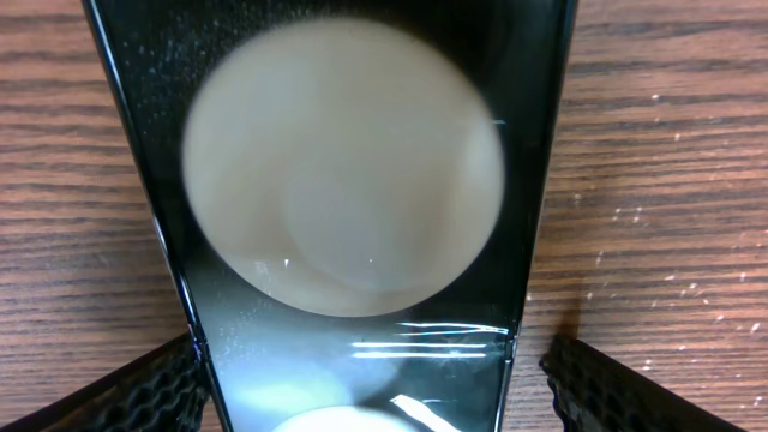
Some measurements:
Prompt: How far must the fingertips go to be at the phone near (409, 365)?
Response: 0.8 centimetres

